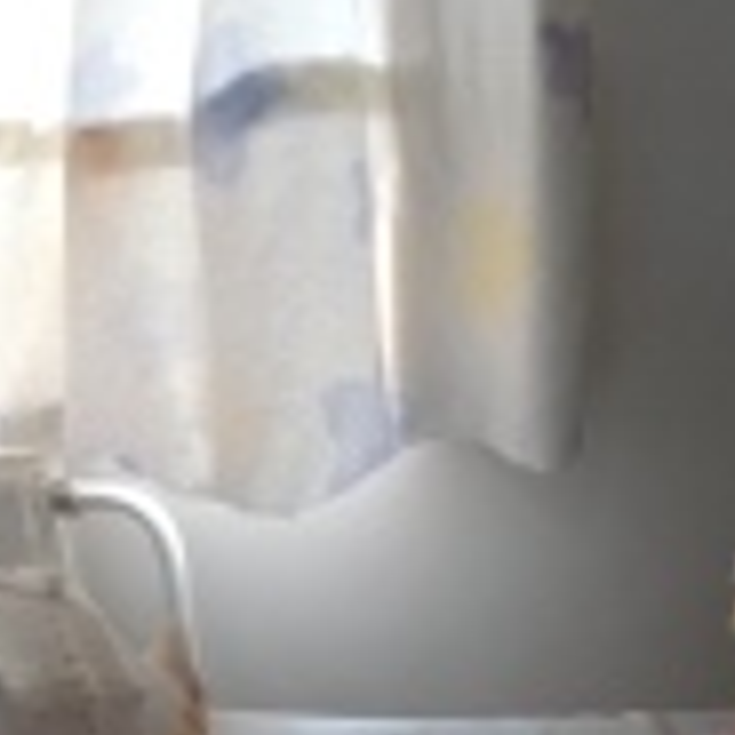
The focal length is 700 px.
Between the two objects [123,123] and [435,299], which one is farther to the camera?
[435,299]

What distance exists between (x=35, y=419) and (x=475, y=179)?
1.544 ft

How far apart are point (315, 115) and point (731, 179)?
1.196 ft

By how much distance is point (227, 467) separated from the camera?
532 millimetres

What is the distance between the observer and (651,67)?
54.7 centimetres

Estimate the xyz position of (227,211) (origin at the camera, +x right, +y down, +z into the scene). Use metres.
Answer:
(-0.098, -0.114, 0.483)

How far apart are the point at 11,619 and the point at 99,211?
33.0 cm

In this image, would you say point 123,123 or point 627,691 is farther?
point 627,691

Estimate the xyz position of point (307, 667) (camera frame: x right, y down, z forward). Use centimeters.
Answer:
(-6.7, 31.3, 69.2)

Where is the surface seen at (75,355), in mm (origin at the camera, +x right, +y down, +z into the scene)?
(-243, -20, 553)

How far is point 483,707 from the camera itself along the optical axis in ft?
2.223

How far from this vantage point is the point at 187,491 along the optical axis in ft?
1.846

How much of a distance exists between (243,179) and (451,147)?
192 mm

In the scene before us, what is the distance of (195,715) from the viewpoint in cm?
40.7

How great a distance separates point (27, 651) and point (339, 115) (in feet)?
1.279

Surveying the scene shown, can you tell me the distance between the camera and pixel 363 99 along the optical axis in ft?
1.626

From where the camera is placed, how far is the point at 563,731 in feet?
1.322

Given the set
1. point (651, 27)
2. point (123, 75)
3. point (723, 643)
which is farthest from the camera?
point (723, 643)

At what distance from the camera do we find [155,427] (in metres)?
0.558

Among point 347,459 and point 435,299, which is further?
point 435,299

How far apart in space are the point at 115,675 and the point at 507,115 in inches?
18.50

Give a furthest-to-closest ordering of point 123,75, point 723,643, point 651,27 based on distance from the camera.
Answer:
point 723,643, point 651,27, point 123,75

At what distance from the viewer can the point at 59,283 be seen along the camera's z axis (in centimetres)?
63.6
